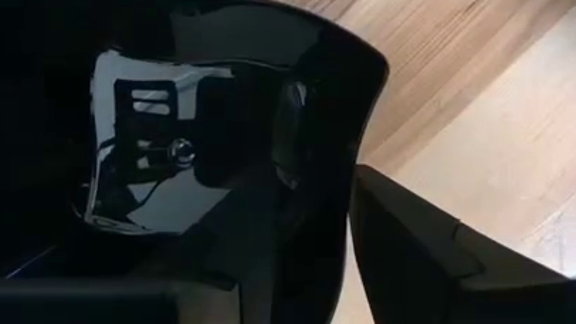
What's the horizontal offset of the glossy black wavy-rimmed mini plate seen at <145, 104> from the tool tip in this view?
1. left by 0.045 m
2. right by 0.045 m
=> 1.
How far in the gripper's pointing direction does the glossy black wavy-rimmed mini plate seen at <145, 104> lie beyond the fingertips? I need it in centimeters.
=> 2.1 cm.
